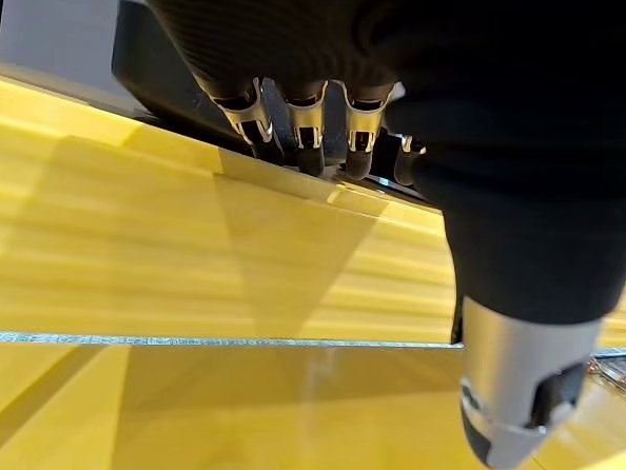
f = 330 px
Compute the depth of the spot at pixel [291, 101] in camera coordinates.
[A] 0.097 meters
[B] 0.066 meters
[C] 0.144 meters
C
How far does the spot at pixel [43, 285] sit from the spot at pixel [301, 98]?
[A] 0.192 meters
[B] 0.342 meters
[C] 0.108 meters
C
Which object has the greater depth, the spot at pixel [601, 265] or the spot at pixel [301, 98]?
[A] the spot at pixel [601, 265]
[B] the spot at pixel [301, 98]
B
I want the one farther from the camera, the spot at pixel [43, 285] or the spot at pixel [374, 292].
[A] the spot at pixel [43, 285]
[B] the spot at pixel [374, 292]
B
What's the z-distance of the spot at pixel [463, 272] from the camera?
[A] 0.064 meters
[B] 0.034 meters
A
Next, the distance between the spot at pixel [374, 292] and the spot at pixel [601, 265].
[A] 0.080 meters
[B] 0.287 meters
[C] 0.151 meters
A
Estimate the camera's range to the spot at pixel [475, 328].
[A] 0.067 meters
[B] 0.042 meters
A
